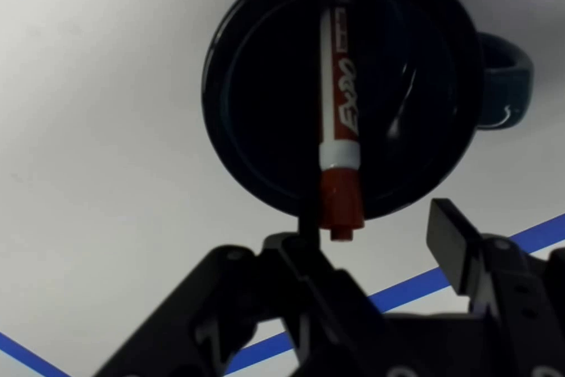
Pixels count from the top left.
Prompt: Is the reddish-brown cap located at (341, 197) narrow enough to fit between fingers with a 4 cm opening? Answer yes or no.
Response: Yes.

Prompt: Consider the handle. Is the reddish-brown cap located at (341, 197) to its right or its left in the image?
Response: Left.

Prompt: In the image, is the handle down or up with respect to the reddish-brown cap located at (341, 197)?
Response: Up.

